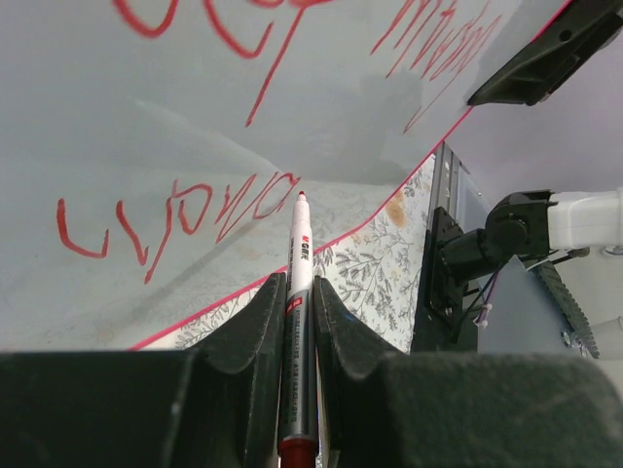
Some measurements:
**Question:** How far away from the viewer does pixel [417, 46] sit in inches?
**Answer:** 6.5 inches

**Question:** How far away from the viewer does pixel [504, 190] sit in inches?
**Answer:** 29.6 inches

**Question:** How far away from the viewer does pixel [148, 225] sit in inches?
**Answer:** 5.2 inches

